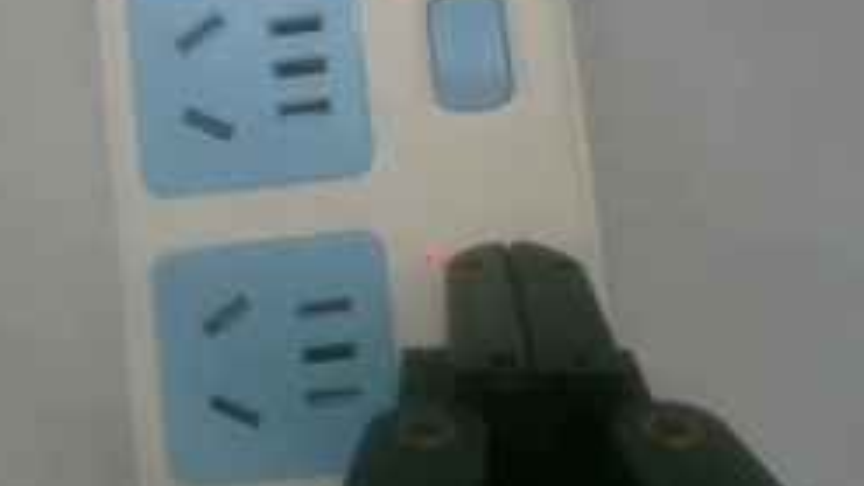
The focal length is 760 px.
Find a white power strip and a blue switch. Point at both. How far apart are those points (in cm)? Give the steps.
White power strip: at (344, 99), depth ~ 11.0 cm
Blue switch: at (470, 57), depth ~ 11.1 cm
Offset in the image plane ~ 1.9 cm
Depth offset = 11.1 - 11.0 = 0.1 cm
Distance = sqrt(offset in the image plane**2 + depth offset**2) = sqrt(1.9**2 + 0.1**2) = 1.9 cm
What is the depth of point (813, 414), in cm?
13.4
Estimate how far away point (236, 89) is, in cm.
11.1
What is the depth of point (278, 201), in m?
0.110
